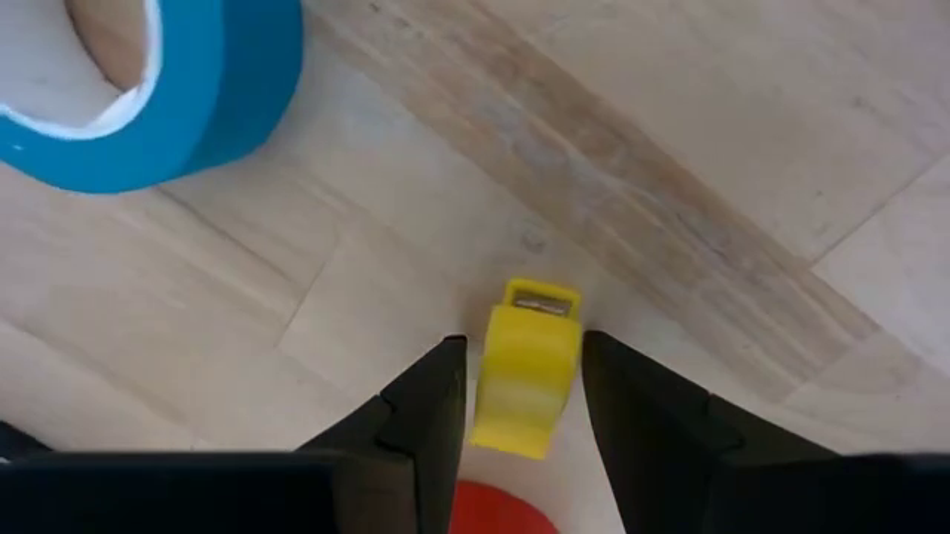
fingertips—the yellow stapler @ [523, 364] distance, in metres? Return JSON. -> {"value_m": 0.015}
